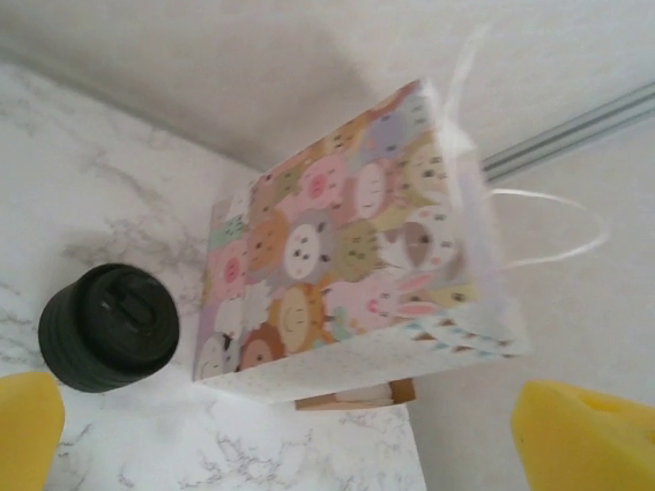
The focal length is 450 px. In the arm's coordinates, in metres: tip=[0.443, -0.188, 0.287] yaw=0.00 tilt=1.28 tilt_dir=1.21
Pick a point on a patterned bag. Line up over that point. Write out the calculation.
Patterned bag: at (355, 250)
Where the gripper would land: left of the image
Offset right in the image ≈ 0.174 m
Offset up in the image ≈ 0.171 m
Image right, in the arm's axes = (cos(yaw), sin(yaw)) = (cos(0.00), sin(0.00)) = (1.000, 0.000)
Image up, in the arm's axes = (-sin(yaw), cos(yaw)) = (0.000, 1.000)
Move = offset right × image right + offset up × image up = 0.174 × (1.000, 0.000) + 0.171 × (0.000, 1.000) = (0.174, 0.171) m
Target = tip + move = (0.443, -0.188) + (0.174, 0.171) = (0.617, -0.017) m
Distance to move = √(0.174² + 0.171²) = 0.244 m
Lined up before moving (within 0.02 m)? 0.244 ≥ 0.02, so no
